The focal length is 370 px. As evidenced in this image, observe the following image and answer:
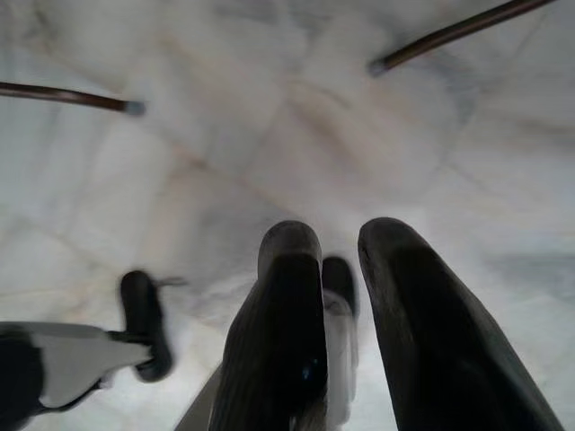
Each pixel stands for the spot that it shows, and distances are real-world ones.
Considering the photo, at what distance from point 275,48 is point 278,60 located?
0.075 feet

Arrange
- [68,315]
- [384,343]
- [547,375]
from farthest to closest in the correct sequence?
[68,315], [547,375], [384,343]

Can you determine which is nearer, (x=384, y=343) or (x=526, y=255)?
(x=384, y=343)

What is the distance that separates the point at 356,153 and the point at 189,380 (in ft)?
1.629

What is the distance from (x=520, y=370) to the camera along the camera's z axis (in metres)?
0.062

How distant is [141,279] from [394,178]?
469mm

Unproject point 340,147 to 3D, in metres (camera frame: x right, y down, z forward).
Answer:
(0.091, -0.109, 0.617)

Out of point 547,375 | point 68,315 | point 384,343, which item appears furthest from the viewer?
point 68,315

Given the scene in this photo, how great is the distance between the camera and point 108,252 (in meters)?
0.666

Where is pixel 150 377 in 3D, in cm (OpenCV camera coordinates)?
(-21.2, 25.7, 56.5)

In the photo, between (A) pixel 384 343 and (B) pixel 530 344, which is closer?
(A) pixel 384 343

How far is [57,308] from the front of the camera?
2.232ft

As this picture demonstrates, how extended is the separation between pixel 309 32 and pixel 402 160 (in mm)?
274

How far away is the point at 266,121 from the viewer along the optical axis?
64.1cm

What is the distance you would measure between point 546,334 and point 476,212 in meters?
0.223

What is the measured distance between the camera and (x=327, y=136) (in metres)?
0.621

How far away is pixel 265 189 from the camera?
632 mm

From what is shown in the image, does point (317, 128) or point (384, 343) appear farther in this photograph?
point (317, 128)

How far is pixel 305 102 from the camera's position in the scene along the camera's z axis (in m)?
0.634

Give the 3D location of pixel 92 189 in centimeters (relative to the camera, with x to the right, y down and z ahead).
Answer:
(-36.0, -4.3, 67.1)

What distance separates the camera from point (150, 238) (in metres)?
0.656

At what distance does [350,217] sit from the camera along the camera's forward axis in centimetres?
61.6

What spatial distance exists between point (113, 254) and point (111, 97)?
294 millimetres
